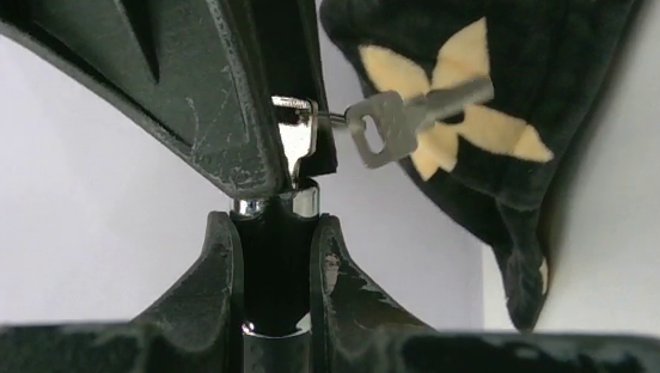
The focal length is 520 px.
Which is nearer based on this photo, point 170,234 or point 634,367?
point 634,367

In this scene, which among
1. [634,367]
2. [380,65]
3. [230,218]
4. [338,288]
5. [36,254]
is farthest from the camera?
[36,254]

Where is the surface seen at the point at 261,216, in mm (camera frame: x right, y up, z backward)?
(-17, -7, -124)

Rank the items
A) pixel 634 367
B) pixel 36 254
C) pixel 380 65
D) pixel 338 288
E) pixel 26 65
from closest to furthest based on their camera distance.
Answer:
pixel 634 367
pixel 338 288
pixel 380 65
pixel 36 254
pixel 26 65

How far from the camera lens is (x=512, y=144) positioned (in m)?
0.431

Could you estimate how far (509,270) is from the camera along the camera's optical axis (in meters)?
0.573

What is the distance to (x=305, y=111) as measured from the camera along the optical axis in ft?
0.456

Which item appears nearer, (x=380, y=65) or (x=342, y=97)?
(x=380, y=65)

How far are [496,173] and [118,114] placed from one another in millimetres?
533

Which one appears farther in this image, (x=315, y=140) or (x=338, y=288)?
(x=315, y=140)

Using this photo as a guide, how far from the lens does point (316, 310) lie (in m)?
0.083

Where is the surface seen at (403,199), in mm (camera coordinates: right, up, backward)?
(100, -17, -730)

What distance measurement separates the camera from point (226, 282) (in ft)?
0.307

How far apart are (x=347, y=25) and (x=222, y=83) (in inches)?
14.65

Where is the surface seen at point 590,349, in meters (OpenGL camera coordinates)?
(0.017, -0.011, -0.036)

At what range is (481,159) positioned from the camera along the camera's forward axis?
44.2 cm

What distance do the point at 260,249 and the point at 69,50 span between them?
0.216 ft

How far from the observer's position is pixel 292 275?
3.87 inches

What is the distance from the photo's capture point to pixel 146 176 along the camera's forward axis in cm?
71.1

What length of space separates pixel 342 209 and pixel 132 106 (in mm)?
612

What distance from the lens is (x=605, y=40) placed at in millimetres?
370

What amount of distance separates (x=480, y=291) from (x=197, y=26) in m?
0.664

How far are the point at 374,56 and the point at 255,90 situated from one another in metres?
0.359
